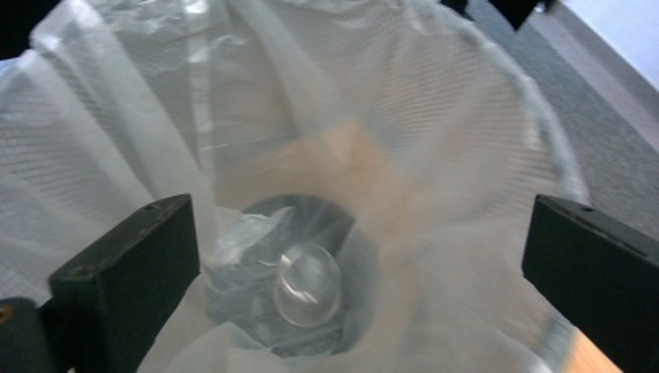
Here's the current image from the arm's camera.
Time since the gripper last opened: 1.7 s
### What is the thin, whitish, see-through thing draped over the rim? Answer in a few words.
a plastic bag

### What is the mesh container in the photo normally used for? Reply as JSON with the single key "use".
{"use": "holding trash"}

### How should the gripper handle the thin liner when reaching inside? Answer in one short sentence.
Move slowly and keep the jaws clear of the thin plastic so it doesn't snag or tear.

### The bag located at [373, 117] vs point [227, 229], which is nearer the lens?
the bag located at [373, 117]

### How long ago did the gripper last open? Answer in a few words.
1.7 seconds ago

